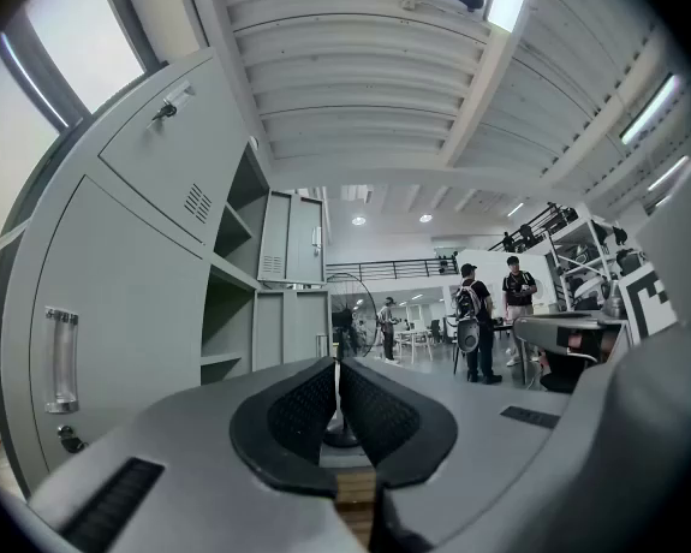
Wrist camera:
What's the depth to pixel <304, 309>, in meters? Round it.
Pixel <304, 309> sits about 0.58 m away.
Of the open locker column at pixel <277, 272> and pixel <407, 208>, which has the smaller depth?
The open locker column at pixel <277, 272> is nearer the lens.
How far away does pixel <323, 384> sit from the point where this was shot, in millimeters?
96 mm.
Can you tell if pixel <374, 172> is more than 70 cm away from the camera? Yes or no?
yes
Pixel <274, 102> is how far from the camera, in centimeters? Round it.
I'd estimate 105 cm.
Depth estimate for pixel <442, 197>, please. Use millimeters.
I'd estimate 4305 mm.
